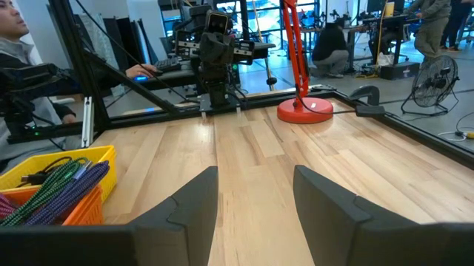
Determine the lateral and vertical displacement of the end effector required to align it with the orange basket near (86, 215) in the gripper's own frame.
Answer: 19.1cm left, 13.8cm down.
How much more forward travel do the fingers need to be level with the orange basket near (86, 215)?
Answer: 14.0cm.
What's the along-axis gap between the gripper tips and the yellow bin near (98, 154)?
Answer: 28.7cm.
